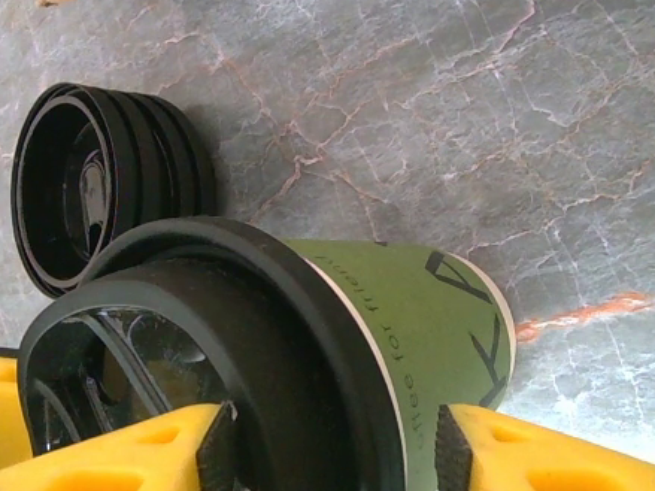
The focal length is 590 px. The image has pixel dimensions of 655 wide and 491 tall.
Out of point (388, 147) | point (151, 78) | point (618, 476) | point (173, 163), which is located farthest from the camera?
point (151, 78)

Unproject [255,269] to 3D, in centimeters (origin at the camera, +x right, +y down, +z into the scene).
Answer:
(-1.4, 0.4, 11.2)

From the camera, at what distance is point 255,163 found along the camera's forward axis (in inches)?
9.91

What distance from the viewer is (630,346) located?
16.9 centimetres

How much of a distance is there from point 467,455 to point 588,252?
0.382 ft

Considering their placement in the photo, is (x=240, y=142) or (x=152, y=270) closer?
(x=152, y=270)

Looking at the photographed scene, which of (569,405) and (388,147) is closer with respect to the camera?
(569,405)

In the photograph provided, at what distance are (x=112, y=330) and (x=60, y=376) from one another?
2.3 cm

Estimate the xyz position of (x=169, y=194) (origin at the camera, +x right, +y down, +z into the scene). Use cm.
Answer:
(-6.4, -2.1, 23.6)

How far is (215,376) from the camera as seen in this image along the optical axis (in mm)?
103

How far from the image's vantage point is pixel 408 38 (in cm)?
20.4

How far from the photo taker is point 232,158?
0.26 metres

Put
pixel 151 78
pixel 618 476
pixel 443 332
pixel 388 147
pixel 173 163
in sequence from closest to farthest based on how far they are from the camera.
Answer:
pixel 618 476
pixel 443 332
pixel 388 147
pixel 173 163
pixel 151 78

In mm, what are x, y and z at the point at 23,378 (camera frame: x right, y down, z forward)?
(-64, 28, 124)

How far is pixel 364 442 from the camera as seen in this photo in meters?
0.10

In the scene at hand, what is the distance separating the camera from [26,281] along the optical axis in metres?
0.38

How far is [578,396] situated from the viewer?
0.590 feet

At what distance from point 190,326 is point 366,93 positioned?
141mm

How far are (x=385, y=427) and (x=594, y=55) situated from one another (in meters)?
0.13

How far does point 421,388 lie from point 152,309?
0.180 ft

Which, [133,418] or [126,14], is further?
[126,14]

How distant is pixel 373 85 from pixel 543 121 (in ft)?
0.21

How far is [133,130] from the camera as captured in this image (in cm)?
22.5
